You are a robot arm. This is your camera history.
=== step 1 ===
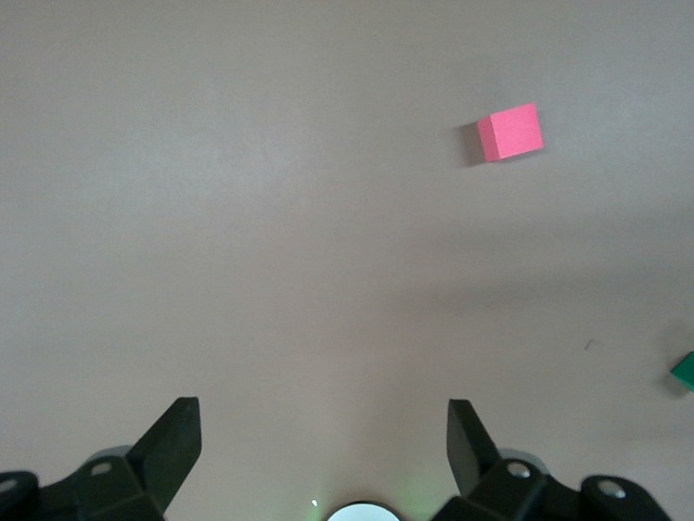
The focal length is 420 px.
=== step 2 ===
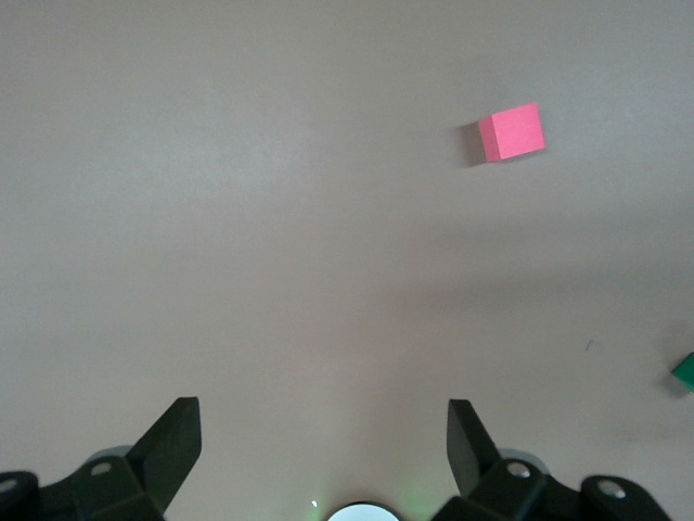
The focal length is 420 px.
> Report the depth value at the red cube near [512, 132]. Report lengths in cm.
54.1 centimetres.
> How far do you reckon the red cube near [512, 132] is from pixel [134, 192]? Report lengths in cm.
53.6 centimetres.
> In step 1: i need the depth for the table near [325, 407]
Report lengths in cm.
67.9 centimetres.
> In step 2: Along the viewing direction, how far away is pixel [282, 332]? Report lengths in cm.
65.4 centimetres.
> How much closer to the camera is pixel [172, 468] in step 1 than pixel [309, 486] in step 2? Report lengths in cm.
57.5 centimetres.
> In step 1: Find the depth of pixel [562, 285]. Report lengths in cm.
63.9 centimetres.
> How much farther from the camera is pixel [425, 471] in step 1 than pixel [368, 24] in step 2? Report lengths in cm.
12.6 centimetres.
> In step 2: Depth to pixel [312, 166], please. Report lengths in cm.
60.8 centimetres.
